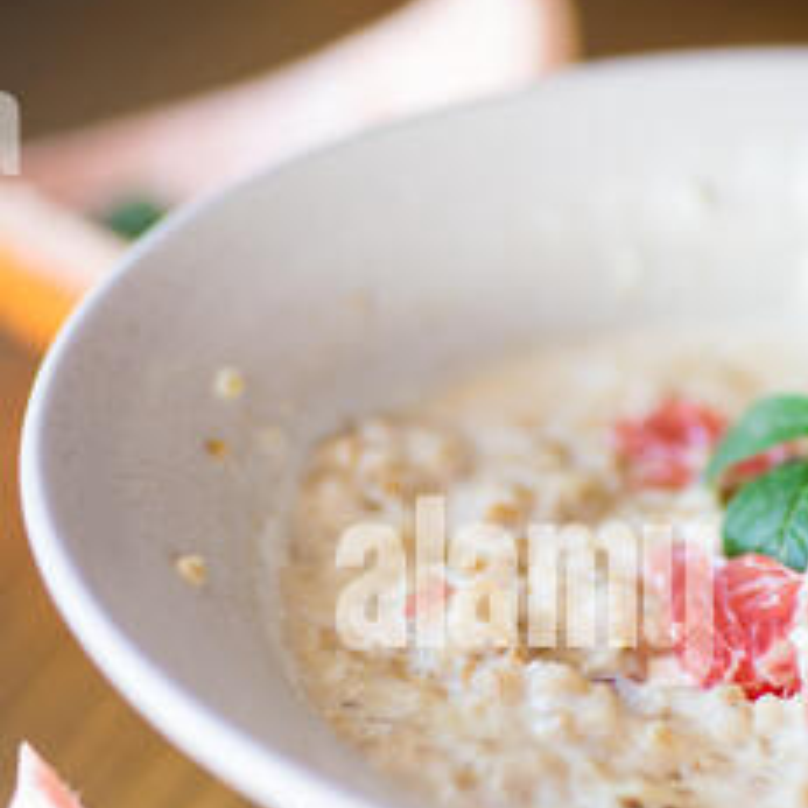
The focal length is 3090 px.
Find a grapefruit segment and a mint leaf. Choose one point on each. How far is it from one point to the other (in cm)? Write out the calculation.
Grapefruit segment: at (683, 445), depth ≈ 45.1 cm
Mint leaf: at (774, 428), depth ≈ 42.0 cm
Difference in the image plane ≈ 1.1 cm
Depth difference = 45.1 − 42.0 = 3.1 cm
Straight-line distance = √(difference in the image plane² + depth difference²) = √(1.1² + 3.1²) = 3.3 cm
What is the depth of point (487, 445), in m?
0.451
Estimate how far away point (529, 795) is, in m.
0.372
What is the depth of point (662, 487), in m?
0.443
